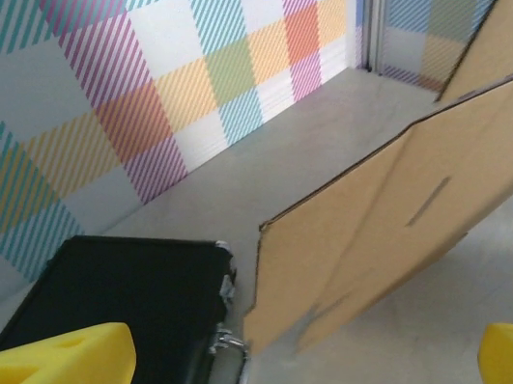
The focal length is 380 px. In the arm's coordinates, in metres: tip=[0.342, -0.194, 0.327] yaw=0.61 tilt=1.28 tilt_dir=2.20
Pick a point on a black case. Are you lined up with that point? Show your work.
Black case: at (166, 288)
Going straight down, the gripper lands: below the image
Error right in the image ≈ -0.161 m
Error up in the image ≈ 0.186 m
Image right, in the arm's axes = (cos(yaw), sin(yaw)) = (cos(0.61), sin(0.61)) = (0.820, 0.573)
Image up, in the arm's axes = (-sin(yaw), cos(yaw)) = (-0.573, 0.820)
Move = error right × image right + error up × image up = -0.161 × (0.820, 0.573) + 0.186 × (-0.573, 0.820) = (-0.239, 0.060) m
New position = tip + move = (0.342, -0.194) + (-0.239, 0.060) = (0.103, -0.134) m
Length of the move = √((-0.239)² + 0.060²) = 0.246 m
Lined up (within 0.02 m)? 0.246 ≥ 0.02, so no
